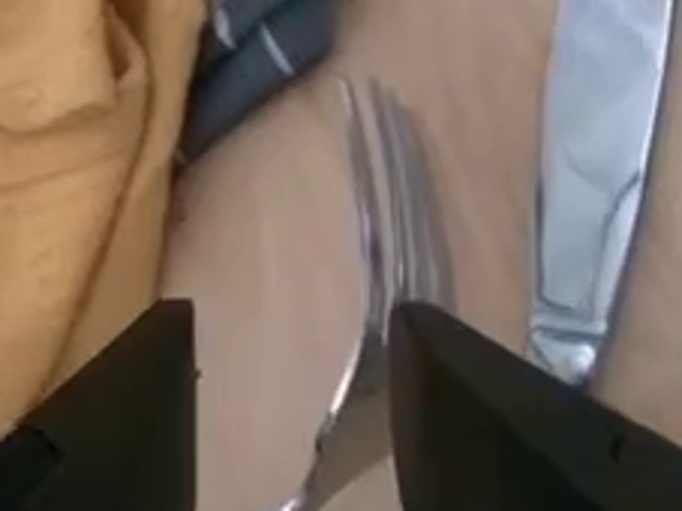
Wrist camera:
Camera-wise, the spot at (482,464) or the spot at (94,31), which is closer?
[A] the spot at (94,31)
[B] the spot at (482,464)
[B] the spot at (482,464)
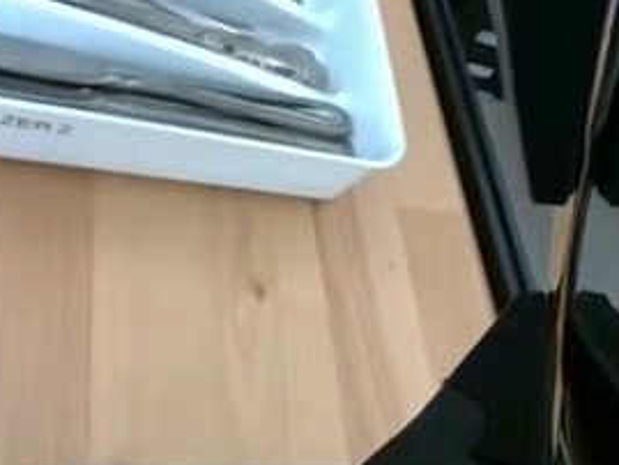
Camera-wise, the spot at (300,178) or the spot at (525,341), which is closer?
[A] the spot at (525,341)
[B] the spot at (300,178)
[A] the spot at (525,341)
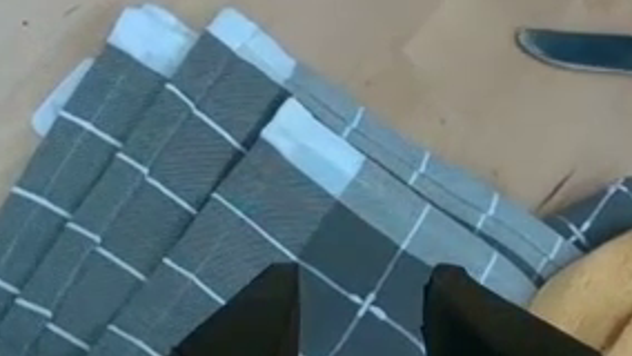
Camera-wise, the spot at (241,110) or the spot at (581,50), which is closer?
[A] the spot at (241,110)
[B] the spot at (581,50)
[A] the spot at (241,110)
